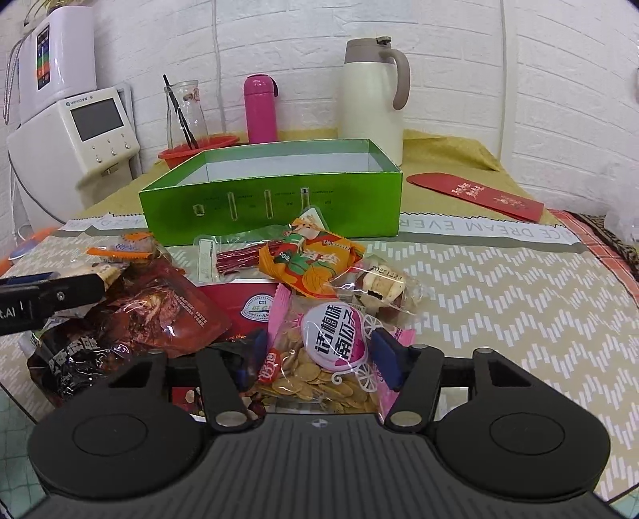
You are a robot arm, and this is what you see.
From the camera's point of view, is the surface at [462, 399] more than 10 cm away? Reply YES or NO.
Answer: YES
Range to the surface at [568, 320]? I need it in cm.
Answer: About 17.8 cm from the camera.
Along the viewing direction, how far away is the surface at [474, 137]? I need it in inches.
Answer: Around 22.9 in.
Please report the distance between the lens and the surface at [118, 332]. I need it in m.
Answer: Close to 0.162 m.
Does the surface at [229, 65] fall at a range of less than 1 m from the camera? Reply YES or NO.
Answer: YES
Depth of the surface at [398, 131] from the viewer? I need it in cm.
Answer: The camera is 52.1 cm from the surface at [398, 131].
